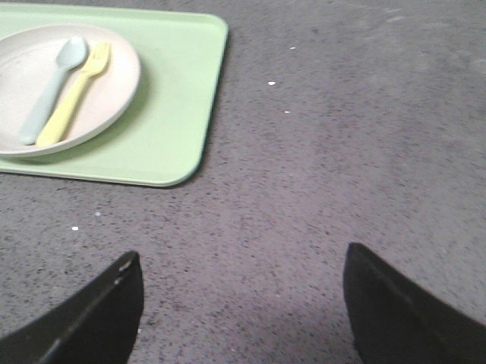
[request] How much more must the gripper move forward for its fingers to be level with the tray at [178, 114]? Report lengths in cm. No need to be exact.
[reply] 30 centimetres
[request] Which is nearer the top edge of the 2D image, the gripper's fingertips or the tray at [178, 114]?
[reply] the tray at [178, 114]
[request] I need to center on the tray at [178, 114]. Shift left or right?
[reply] left
